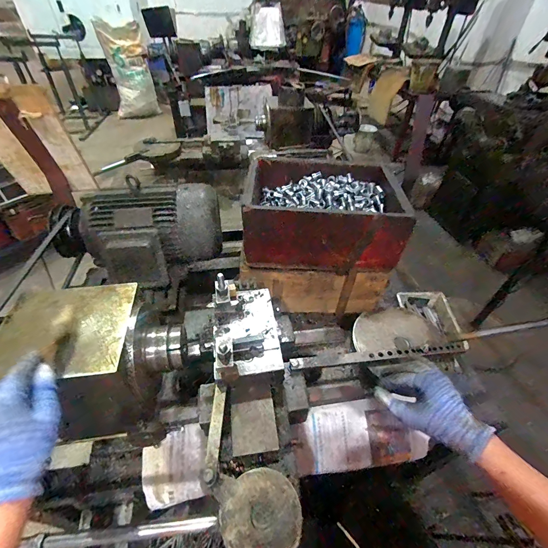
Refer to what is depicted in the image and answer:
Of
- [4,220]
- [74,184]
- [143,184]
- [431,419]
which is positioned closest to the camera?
[431,419]

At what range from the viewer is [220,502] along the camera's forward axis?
0.39 m

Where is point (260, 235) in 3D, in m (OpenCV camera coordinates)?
(-0.029, -0.081, 0.627)

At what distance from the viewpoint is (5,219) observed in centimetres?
171.9

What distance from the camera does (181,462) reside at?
0.55m

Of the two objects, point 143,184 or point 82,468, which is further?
point 143,184

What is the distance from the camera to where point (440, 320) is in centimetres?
79.8

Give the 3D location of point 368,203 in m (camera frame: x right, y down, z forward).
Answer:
(0.223, -0.166, 0.704)

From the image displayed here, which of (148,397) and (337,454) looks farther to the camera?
(337,454)

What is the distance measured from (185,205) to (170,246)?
0.10 meters

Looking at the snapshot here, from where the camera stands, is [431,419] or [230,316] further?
[230,316]

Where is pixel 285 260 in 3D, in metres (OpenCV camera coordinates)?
(0.027, -0.031, 0.677)

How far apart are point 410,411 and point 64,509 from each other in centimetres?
61.7

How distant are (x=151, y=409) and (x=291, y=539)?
0.28m

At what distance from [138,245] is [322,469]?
569 mm

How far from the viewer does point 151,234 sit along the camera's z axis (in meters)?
0.62

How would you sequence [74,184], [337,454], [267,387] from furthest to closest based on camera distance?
1. [74,184]
2. [337,454]
3. [267,387]

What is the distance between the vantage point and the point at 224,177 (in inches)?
51.90

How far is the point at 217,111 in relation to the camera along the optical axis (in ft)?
8.50

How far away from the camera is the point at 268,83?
251.0 cm

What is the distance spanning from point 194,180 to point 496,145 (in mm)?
1368

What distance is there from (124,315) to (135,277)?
0.25 metres

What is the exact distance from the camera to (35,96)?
66.0 cm
